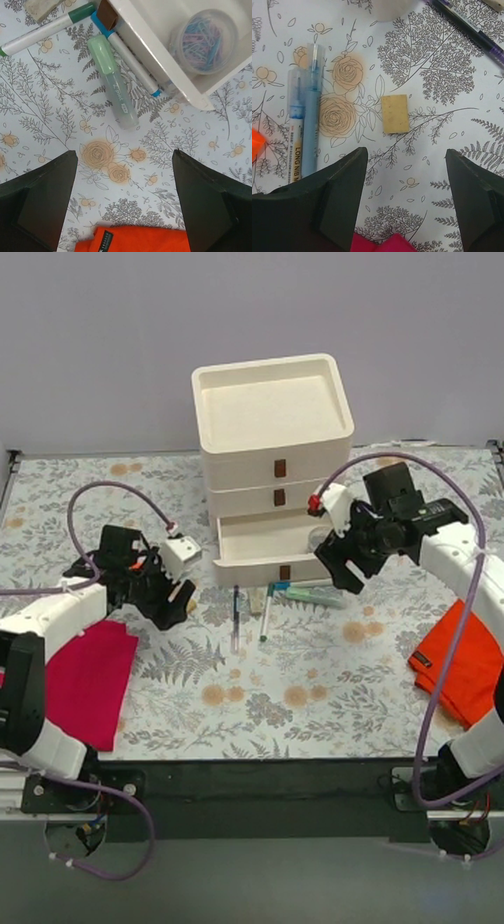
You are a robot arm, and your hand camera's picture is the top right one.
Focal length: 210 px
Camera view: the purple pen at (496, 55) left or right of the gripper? right
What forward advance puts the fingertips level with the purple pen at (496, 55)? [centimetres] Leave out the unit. 7.9
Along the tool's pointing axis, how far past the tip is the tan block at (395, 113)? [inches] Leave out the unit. 1.5
